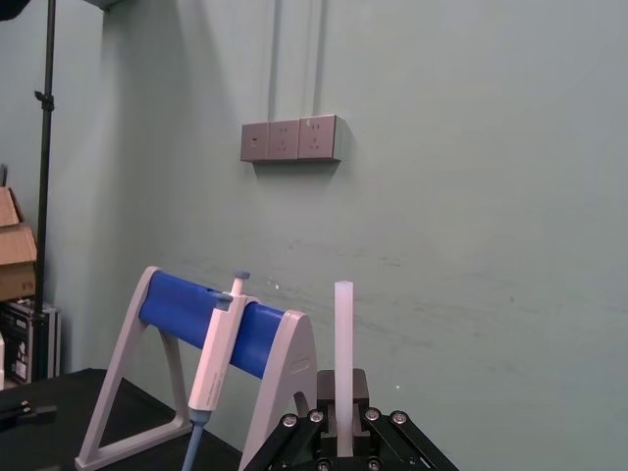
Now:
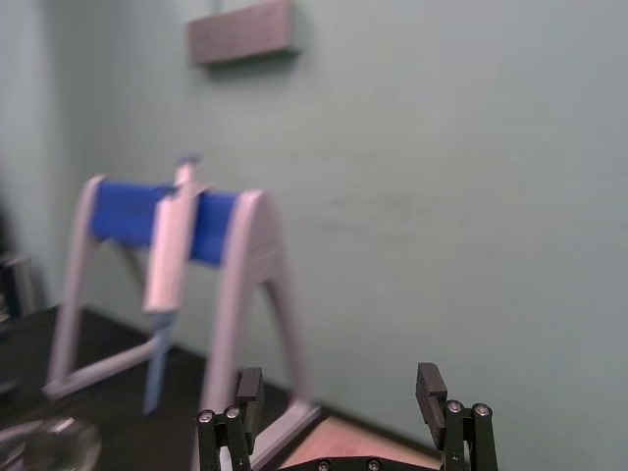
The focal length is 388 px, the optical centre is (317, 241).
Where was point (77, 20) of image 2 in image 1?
[147, 109]
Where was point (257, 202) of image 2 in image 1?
[298, 324]
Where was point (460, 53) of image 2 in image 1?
[486, 181]
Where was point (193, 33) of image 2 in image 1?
[245, 135]
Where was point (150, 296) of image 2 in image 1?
[194, 395]
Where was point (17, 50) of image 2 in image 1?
[92, 128]
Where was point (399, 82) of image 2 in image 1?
[429, 199]
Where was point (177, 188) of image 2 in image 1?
[227, 300]
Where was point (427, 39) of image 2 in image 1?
[456, 165]
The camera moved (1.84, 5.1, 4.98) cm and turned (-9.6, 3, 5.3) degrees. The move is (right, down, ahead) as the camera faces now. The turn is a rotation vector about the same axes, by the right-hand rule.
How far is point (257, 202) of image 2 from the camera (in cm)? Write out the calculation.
Match in image 1: (298, 324)
Lens distortion: small
With the camera's turn undone = (298, 324) rotated by (9.6, -3, -5.3) degrees = (283, 260)
Shift in y = 260 - 202 = 58 px
Pixels from centre = 260 - 241 = 19 px
Depth = (focal length · move down - pixels from centre · move ahead) / shift = (388 · 5.1 - 19 · 4.98) / 58 = (1978.8 - 94.62) / 58 = 1884.18 / 58 = 32.5 cm
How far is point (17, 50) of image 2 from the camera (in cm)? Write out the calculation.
Match in image 1: (92, 128)
Lens distortion: small
With the camera's turn undone = (92, 128) rotated by (9.6, -3, -5.3) degrees = (35, 73)
Shift in y = 73 - 50 = 23 px
Pixels from centre = 73 - 241 = -168 px
Depth = (focal length · move down - pixels from centre · move ahead) / shift = (388 · 5.1 - (-168) · 4.98) / 23 = (1978.8 - (-836.64)) / 23 = 2815.44 / 23 = 122.4 cm
